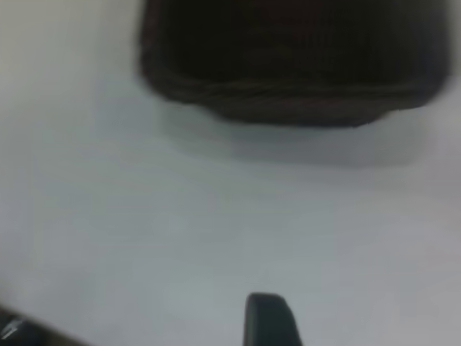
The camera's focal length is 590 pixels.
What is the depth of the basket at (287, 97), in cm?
35.5
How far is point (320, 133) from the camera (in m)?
0.450
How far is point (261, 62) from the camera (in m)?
0.465
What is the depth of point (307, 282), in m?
0.413
